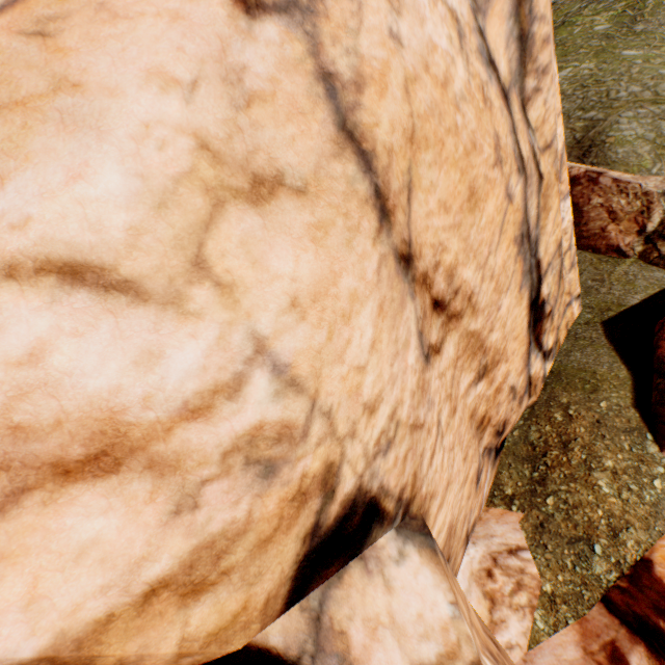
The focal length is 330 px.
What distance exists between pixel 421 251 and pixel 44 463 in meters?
3.45

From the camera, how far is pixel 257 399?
2045 millimetres

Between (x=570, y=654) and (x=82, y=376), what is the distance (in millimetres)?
8660

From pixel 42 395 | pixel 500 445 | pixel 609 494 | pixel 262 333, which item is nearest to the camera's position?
pixel 42 395

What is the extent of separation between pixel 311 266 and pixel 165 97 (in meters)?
1.23

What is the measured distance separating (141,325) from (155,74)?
4.46 ft

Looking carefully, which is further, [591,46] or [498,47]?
[591,46]

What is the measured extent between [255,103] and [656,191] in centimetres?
1693

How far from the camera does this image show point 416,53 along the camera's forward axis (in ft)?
10.5

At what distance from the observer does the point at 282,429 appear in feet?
6.99

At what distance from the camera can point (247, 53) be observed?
6.89 ft

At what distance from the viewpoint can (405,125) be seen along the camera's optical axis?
3035 mm

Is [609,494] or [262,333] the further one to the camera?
[609,494]

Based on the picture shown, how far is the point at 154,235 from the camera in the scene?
1758 mm

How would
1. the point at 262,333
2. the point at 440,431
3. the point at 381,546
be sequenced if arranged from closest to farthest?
the point at 262,333
the point at 381,546
the point at 440,431

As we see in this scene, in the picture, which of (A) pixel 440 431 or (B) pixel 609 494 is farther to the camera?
(B) pixel 609 494

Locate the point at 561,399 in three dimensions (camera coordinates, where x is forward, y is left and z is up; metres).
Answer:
(9.73, -6.70, -1.96)

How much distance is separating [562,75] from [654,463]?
26994 millimetres

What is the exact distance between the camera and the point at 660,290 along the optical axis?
11.2 m

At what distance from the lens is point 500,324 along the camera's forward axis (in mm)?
6258

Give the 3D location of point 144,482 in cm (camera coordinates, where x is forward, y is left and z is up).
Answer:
(169, 95, -76)

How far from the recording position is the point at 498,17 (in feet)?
15.3

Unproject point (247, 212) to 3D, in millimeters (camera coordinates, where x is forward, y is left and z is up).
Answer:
(2064, 526, 745)
